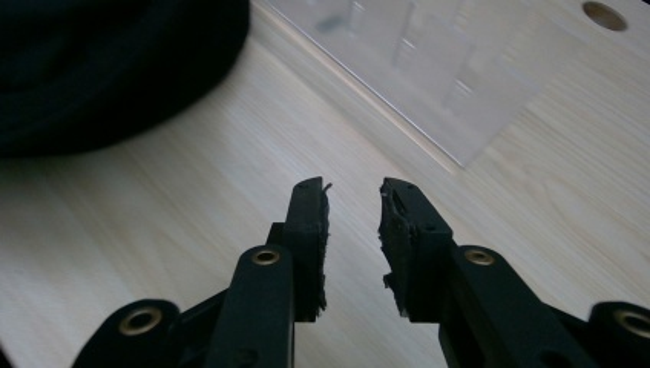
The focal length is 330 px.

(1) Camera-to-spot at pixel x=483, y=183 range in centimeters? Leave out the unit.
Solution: 20.3
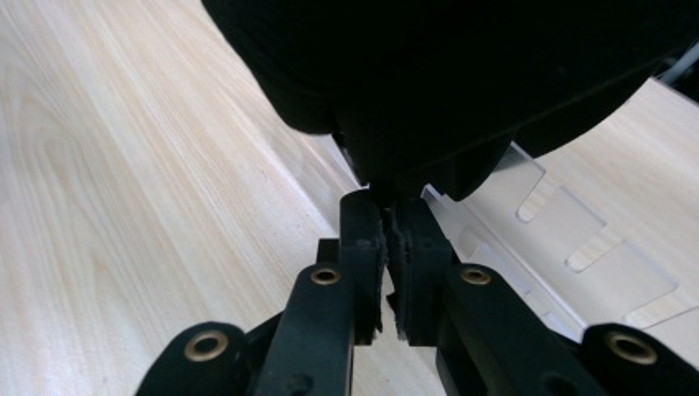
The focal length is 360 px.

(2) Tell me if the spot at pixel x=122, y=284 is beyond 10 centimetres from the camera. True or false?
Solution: True.
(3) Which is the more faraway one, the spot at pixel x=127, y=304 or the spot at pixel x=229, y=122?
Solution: spot at pixel x=229, y=122
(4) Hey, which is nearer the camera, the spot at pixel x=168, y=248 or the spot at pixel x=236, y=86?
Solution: spot at pixel x=168, y=248
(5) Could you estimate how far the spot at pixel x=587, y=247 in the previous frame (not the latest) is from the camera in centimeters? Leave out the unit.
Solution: 19.4
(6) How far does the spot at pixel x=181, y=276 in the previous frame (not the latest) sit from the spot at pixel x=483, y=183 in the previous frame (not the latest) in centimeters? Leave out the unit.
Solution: 17.5
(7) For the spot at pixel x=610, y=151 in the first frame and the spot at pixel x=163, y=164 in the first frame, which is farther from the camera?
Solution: spot at pixel x=610, y=151 in the first frame
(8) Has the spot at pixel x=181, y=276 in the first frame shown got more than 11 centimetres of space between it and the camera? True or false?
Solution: True.
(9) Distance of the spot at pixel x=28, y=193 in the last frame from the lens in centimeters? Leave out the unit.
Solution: 21.7
